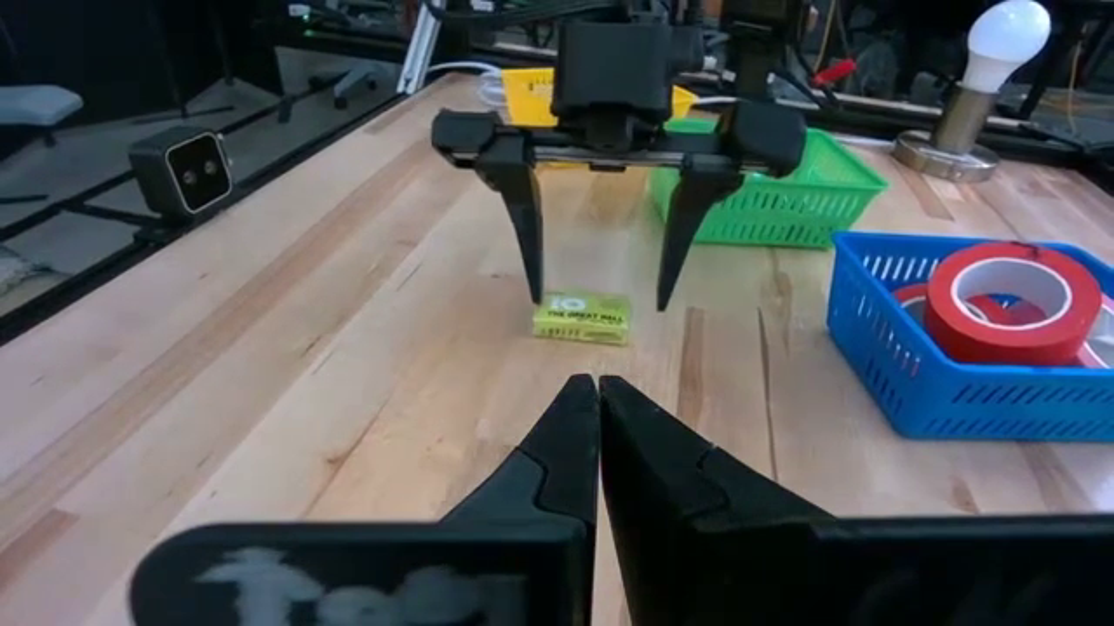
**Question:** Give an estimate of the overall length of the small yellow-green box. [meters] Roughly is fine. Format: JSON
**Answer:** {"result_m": 0.05}

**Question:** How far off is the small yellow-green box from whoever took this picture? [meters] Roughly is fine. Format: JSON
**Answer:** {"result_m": 0.31}

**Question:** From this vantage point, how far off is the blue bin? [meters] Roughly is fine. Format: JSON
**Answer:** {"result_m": 0.25}

